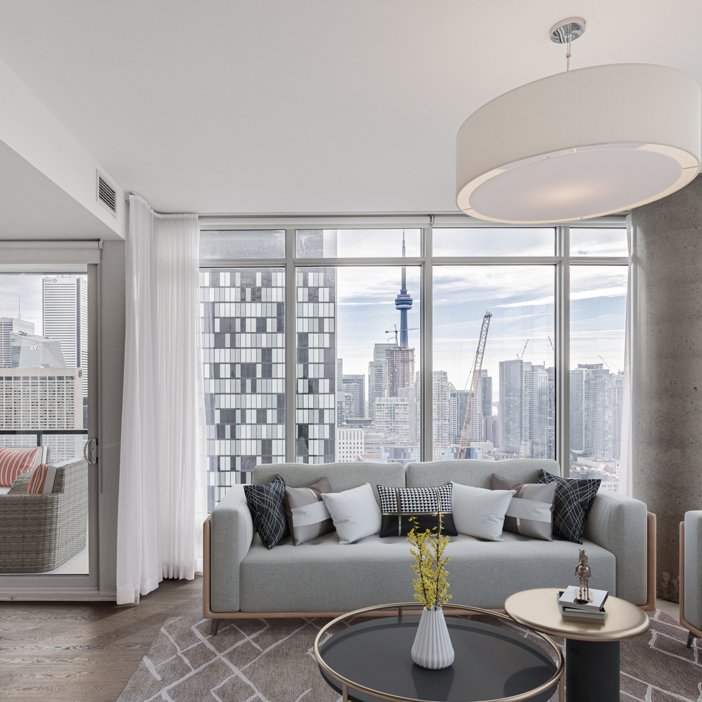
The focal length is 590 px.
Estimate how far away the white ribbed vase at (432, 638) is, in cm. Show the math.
Opposite edges: (432, 609), (432, 669)
Physical span ≈ 23.2 cm
Span in pixels = 669 − 609 = 60 px
Distance from the camera = focal length × physical span / span in pixels = 590 × 23.2 / 60 = 228.1 cm
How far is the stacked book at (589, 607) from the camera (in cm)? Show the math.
Opposite edges: (557, 599), (604, 605)
Physical span ≈ 19.1 cm
Span in pixels = √((604 − 557)² + (605 − 599)²) = 47 px
Distance from the camera = focal length × physical span / span in pixels = 590 × 19.1 / 47 = 239.8 cm
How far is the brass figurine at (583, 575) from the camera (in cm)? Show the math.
Opposite edges: (582, 549), (582, 602)
Physical span ≈ 22.9 cm
Span in pixels = 602 − 549 = 53 px
Distance from the camera = focal length × physical span / span in pixels = 590 × 22.9 / 53 = 254.9 cm
